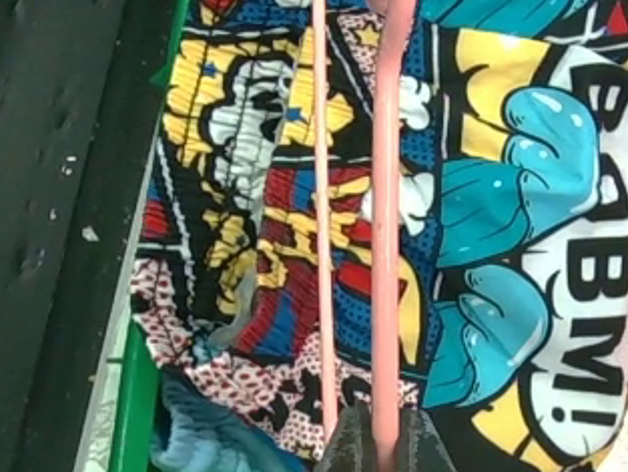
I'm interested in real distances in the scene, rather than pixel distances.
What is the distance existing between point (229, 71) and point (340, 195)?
63mm

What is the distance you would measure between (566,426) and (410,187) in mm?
132

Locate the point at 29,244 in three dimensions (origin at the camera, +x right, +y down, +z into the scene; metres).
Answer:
(-0.116, 0.004, 0.338)

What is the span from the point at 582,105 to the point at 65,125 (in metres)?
0.217

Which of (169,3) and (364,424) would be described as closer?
(364,424)

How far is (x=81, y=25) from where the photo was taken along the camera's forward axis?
0.362 m

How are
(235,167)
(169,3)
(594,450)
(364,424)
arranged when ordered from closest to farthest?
1. (364,424)
2. (235,167)
3. (594,450)
4. (169,3)

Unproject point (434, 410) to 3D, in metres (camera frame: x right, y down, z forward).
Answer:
(0.052, 0.075, 0.328)

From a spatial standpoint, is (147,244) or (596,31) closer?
(147,244)

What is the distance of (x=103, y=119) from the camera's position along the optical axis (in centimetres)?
36.1

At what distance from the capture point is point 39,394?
335mm

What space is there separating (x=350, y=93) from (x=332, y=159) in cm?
2.7

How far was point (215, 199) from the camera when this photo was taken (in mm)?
303

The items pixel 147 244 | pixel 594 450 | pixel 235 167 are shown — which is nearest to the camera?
pixel 147 244

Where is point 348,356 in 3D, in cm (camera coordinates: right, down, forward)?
(1.4, 4.8, 31.3)

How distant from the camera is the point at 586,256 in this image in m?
0.329

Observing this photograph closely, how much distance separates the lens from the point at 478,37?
0.316 meters

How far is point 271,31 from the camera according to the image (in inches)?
12.52

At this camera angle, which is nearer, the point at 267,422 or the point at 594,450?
the point at 267,422

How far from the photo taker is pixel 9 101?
0.342 meters

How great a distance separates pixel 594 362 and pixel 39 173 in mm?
253

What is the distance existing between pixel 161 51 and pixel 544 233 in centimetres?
19.1

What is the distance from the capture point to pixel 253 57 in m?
0.317
